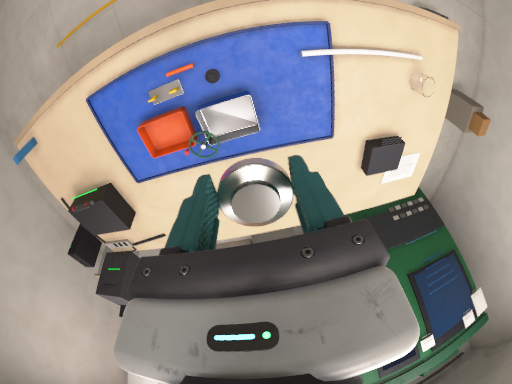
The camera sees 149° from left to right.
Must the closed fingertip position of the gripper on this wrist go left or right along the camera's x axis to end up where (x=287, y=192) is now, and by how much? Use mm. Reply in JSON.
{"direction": "right", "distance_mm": 27}

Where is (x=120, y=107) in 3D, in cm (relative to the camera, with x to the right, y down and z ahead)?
(-53.2, -33.2, 59.4)

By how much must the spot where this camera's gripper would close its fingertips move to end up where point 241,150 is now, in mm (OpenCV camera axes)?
(-58, -166, 661)

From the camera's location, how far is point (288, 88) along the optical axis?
63.8cm

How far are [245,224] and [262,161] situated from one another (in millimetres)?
57

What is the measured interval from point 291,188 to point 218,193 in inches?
2.17

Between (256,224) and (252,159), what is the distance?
0.06 metres

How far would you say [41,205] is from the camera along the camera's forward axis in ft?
5.47

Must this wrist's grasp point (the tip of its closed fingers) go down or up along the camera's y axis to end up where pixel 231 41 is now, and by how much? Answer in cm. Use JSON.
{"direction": "up", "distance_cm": 47.6}

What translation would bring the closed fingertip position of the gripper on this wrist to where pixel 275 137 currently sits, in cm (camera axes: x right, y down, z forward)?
(8.3, -21.5, 63.1)

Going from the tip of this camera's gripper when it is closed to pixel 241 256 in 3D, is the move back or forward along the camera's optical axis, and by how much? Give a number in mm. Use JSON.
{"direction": "back", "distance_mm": 89}

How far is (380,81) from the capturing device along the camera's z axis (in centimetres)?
62.2

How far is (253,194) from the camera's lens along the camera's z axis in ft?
0.46

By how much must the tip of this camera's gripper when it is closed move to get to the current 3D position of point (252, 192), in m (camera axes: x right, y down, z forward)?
(0.001, 0.010, -0.015)

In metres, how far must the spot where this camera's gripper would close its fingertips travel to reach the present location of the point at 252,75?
0.59

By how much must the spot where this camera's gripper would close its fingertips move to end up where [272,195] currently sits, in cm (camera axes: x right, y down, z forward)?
(1.5, 1.2, -1.3)

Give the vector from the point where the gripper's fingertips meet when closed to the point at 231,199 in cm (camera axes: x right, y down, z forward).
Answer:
(-1.5, 1.5, -0.8)

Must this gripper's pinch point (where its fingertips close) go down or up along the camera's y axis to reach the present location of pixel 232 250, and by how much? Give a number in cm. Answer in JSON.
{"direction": "down", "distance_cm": 3.0}

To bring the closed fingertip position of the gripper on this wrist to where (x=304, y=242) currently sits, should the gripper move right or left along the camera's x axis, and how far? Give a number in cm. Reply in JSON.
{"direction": "right", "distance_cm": 1.9}

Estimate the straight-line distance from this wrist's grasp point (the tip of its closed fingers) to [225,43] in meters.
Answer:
0.59
